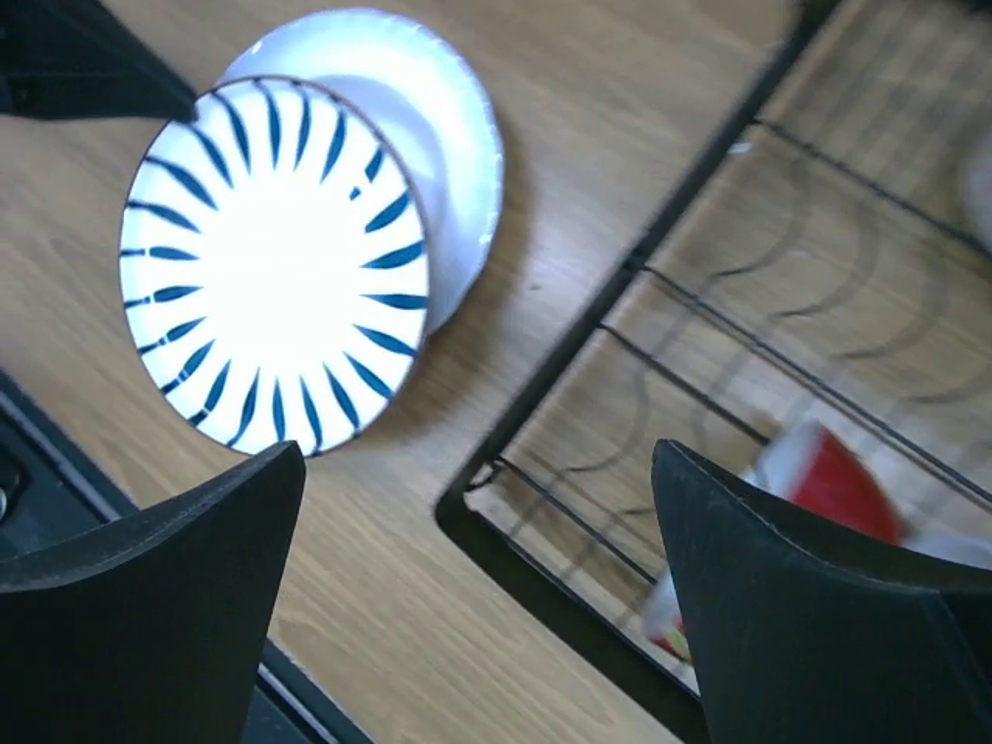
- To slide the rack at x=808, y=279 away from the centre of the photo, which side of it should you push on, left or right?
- Left
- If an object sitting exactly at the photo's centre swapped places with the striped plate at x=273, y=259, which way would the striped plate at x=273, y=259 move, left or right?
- Right
